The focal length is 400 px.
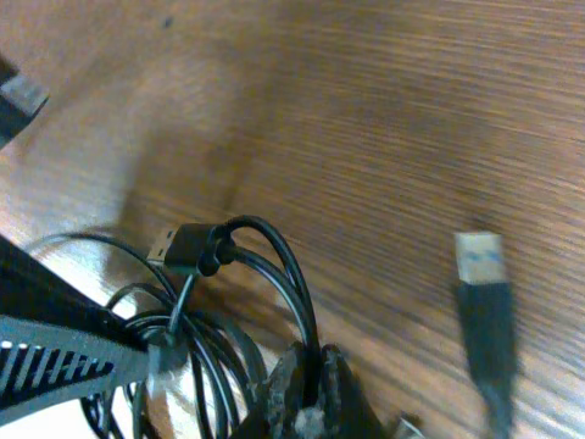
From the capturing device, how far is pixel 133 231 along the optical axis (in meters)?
0.183

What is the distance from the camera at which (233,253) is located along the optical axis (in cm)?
11.8

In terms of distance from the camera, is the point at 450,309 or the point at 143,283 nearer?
the point at 450,309

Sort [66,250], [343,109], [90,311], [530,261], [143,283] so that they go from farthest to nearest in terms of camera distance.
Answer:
[66,250]
[143,283]
[90,311]
[343,109]
[530,261]

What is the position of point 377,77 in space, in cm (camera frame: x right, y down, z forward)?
(2.7, -4.5, 12.4)

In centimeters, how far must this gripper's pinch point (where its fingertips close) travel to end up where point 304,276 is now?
4.5

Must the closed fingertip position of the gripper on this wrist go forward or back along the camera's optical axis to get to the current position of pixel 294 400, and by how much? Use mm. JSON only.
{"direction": "back", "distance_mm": 29}

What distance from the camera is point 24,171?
229 millimetres

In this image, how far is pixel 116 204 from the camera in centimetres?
18.9

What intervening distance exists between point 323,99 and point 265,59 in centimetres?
3.0

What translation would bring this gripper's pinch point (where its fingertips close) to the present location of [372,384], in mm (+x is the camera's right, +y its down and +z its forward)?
(19, 18, 30)

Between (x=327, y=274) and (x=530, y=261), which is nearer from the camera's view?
(x=530, y=261)

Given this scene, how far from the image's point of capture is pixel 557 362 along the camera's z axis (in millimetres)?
98

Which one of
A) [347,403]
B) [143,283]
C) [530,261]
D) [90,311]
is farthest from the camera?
[143,283]

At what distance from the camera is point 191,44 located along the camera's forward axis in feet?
0.539

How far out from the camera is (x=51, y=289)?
0.151m

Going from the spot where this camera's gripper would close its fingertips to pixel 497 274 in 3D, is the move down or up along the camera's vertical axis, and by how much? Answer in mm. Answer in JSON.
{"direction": "up", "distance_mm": 19}

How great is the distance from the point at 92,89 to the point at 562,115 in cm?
19.9

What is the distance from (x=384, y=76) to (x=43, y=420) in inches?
9.57

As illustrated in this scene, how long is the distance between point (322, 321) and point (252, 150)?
67mm

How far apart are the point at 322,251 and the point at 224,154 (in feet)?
0.182

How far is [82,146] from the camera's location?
0.202 meters

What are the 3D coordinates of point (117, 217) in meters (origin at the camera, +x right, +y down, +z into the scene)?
(-0.081, -0.001, 0.188)

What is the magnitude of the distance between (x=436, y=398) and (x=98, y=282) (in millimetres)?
160

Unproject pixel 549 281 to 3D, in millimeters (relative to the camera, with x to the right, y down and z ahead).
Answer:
(68, 16, 99)

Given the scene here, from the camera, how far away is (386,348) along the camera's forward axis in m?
0.122

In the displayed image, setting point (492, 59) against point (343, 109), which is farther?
point (343, 109)
